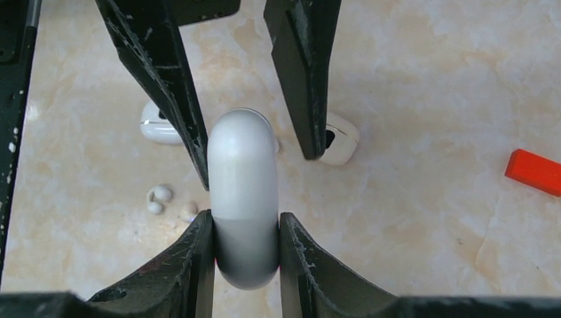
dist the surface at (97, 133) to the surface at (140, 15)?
Roughly 31.3 centimetres.
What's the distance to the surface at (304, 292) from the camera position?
Close to 7.8 centimetres.
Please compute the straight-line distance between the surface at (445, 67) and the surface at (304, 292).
About 37.9 centimetres.
